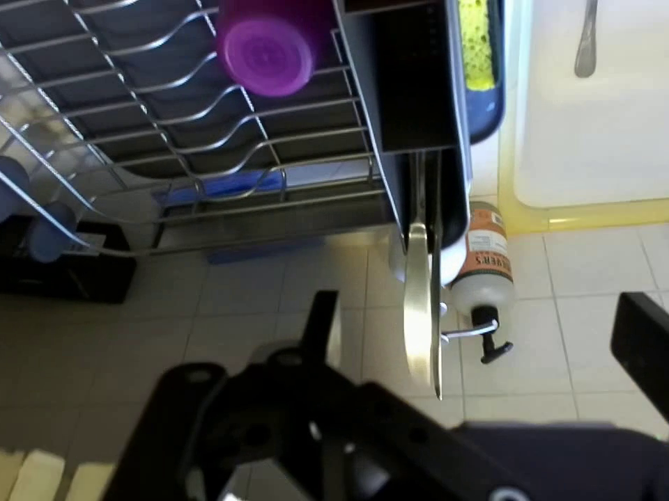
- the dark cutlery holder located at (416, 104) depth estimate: 32cm.
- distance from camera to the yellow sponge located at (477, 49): 30cm.
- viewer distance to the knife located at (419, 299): 39cm.
